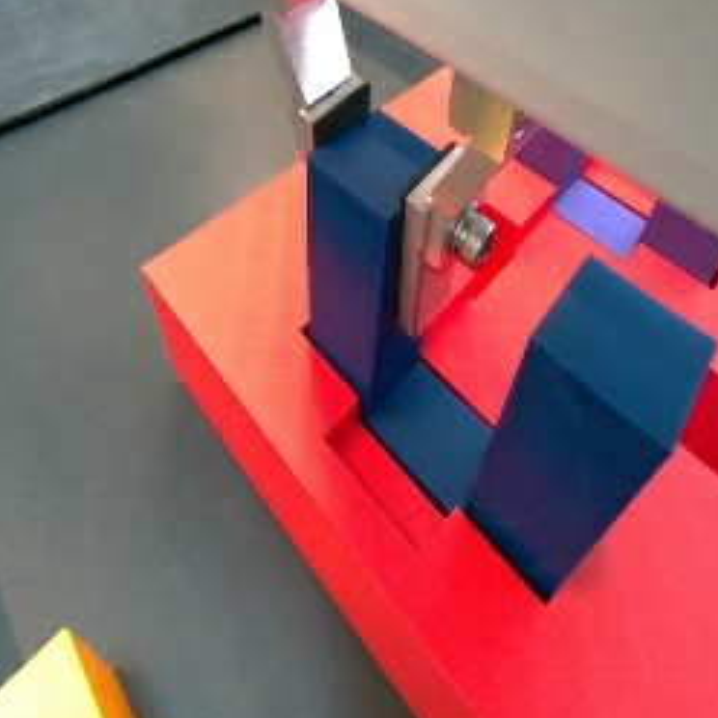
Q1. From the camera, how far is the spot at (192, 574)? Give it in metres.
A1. 0.176 metres

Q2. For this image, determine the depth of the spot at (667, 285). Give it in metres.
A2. 0.188 metres

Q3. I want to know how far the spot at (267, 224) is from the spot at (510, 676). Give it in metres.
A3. 0.153 metres

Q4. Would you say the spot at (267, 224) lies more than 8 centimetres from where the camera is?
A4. yes

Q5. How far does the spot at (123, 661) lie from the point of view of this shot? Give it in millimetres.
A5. 160 millimetres

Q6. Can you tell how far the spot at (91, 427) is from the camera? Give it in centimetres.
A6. 20.5 centimetres

